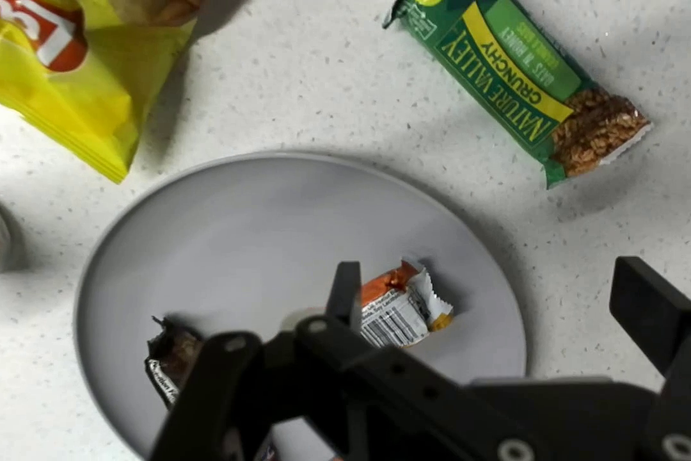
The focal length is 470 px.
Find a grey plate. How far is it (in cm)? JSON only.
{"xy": [219, 251], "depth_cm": 26.5}
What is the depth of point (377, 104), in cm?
23.6
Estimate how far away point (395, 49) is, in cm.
22.6
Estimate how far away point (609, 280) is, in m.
0.273
